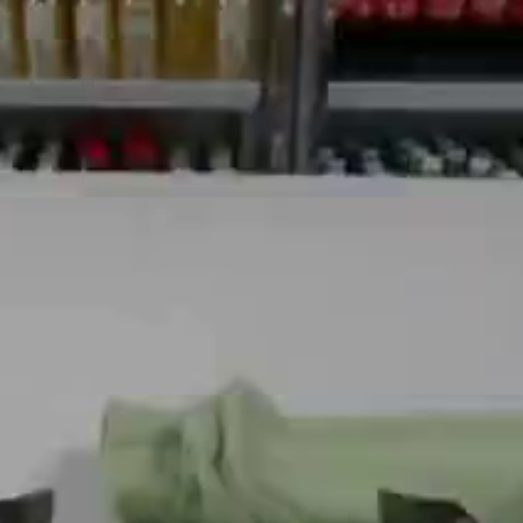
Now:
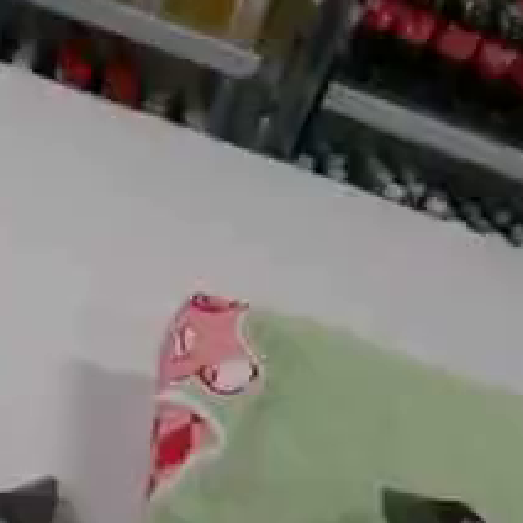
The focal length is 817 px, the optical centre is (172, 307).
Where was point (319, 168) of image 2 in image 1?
[351, 168]
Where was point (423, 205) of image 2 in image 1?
[465, 170]
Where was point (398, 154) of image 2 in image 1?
[428, 126]
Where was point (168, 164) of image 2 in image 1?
[120, 210]
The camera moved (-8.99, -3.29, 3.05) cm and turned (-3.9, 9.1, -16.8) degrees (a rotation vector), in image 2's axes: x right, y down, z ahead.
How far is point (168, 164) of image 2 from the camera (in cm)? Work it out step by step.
In image 1: (120, 210)
Lens distortion: small
With the camera's turn undone = (120, 210) rotated by (3.9, -9.1, 16.8) degrees = (28, 121)
Disparity in x = 28 - 168 = -140 px
Pixels from centre = 28 - 172 = -144 px
Depth = (focal length * move right - pixels from centre * move ahead) / disparity = (817 * (-8.99) - (-144) * 3.05) / (-140) = (-7344.83 - (-439.2)) / (-140) = -6905.63 / (-140) = 49.3 cm
